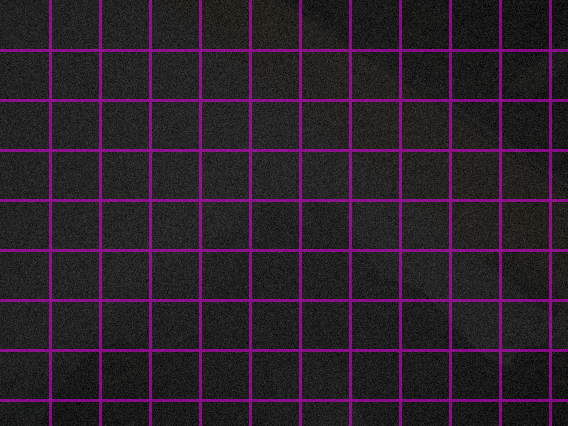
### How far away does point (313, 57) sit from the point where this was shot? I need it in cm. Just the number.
33.2

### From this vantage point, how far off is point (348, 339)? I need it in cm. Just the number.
8.2

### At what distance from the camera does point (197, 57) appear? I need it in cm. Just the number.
30.0

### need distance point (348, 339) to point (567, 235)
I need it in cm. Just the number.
25.0

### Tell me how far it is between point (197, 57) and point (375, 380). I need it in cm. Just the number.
29.0

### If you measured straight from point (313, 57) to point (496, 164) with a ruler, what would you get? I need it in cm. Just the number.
16.7

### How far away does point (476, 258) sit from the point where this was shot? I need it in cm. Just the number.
23.3

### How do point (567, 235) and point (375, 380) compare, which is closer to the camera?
point (375, 380)

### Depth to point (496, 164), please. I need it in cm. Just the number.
28.8

